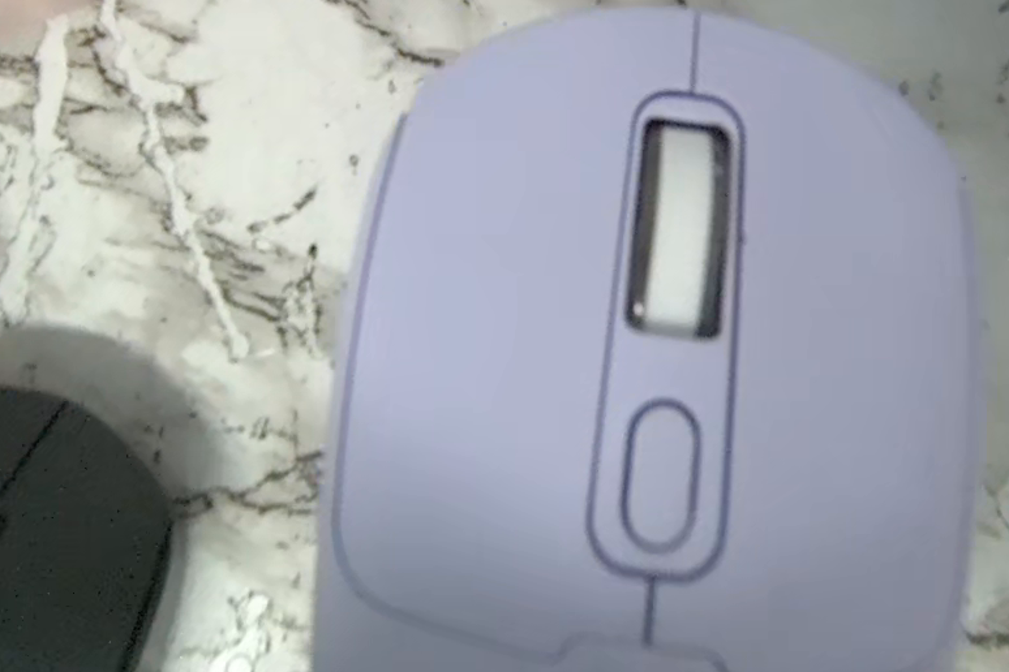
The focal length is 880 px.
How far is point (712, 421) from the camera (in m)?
0.067
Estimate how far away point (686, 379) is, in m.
0.067
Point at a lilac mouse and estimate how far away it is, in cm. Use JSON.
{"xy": [656, 452], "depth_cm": 6.6}
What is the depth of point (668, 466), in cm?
6.6
